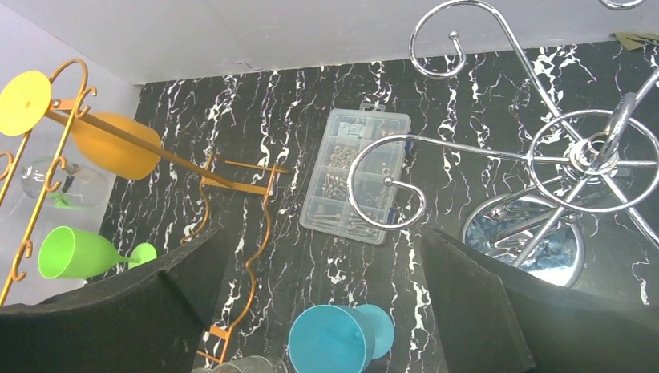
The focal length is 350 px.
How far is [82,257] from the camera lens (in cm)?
54.3

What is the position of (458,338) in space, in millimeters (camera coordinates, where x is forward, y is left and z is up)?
(106, -40, -47)

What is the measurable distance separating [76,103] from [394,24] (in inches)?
17.38

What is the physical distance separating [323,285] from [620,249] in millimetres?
394

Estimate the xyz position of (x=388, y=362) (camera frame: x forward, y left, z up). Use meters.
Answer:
(0.478, -0.082, -0.244)

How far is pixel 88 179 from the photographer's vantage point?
764 millimetres

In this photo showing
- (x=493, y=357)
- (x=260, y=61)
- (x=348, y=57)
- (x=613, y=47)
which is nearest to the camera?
(x=493, y=357)

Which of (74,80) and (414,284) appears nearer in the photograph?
(414,284)

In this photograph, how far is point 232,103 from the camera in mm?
728

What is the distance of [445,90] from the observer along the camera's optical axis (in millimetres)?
563

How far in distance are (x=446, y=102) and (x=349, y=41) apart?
195mm

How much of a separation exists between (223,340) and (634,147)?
2.177 ft

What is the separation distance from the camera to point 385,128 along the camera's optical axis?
527 millimetres

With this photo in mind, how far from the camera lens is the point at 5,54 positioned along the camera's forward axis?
0.651 meters

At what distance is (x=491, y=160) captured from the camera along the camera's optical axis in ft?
1.659

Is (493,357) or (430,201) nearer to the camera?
(493,357)

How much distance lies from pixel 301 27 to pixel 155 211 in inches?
18.43

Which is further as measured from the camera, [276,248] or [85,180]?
[85,180]

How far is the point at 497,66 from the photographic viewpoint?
0.543 metres

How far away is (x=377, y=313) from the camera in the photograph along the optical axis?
49.8cm

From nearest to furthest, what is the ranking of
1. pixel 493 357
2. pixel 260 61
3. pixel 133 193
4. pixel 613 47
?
pixel 493 357 → pixel 613 47 → pixel 260 61 → pixel 133 193

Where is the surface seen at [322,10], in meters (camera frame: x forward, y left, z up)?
(0.544, 0.011, 0.275)

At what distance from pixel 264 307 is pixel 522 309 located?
547 mm
